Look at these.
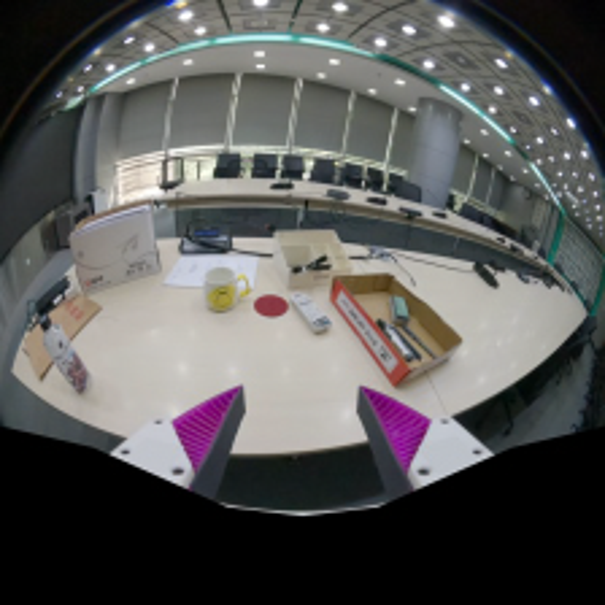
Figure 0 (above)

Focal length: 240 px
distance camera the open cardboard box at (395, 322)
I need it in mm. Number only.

616

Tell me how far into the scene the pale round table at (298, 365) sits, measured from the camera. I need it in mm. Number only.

481

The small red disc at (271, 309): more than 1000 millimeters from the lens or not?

no

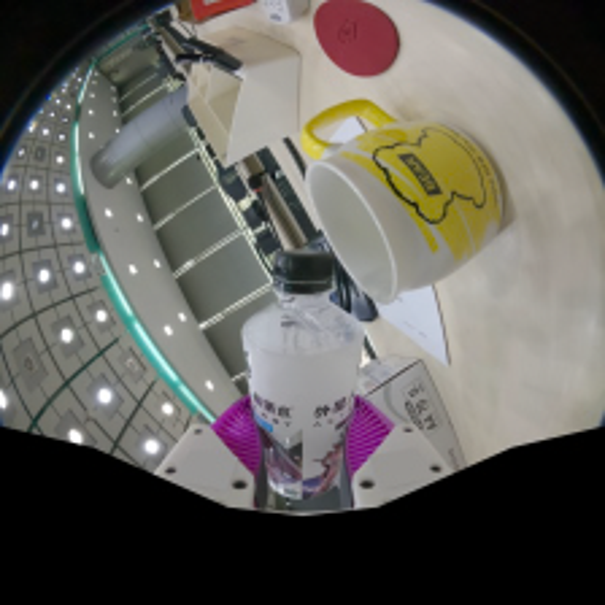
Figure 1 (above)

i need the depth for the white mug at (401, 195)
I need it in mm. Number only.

81

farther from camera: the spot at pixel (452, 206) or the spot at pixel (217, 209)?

spot at pixel (217, 209)

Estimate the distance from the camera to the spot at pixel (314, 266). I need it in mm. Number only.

96

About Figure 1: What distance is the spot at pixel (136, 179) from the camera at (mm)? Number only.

4372

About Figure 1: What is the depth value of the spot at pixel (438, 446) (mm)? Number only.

308

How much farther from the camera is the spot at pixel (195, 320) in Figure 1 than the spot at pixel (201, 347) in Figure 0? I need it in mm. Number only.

4423

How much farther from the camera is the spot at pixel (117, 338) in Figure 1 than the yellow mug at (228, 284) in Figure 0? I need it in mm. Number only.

1708

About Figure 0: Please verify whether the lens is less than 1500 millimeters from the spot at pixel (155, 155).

no

